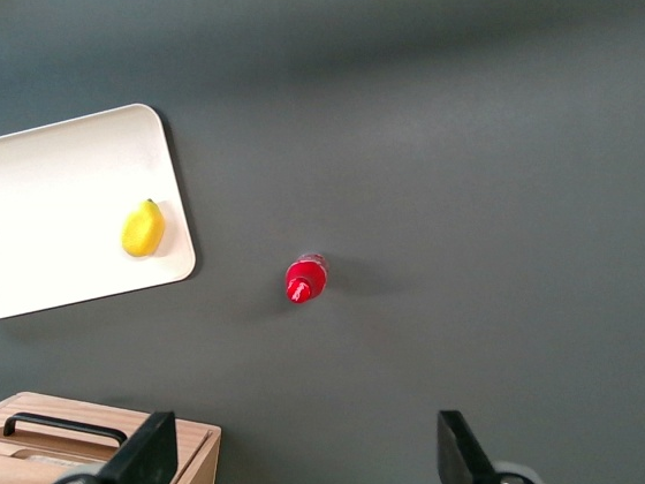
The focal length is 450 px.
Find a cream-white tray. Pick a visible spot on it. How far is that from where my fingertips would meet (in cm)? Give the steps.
Where the fingertips would meet: at (302, 419), depth ≈ 15.5 cm
Cream-white tray: at (38, 210), depth ≈ 66.7 cm
Ahead = object depth − fingertip depth = 66.7 − 15.5 = 51.2 cm
Right of the fingertips ≈ -43.2 cm
Down from the fingertips ≈ -13.9 cm
Total distance = √(ahead² + right² + down²) = √(51.2² + (-43.2)² + (-13.9)²) = 68.4 cm
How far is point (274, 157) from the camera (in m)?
0.650
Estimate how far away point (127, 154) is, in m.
0.653
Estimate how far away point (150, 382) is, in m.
0.702
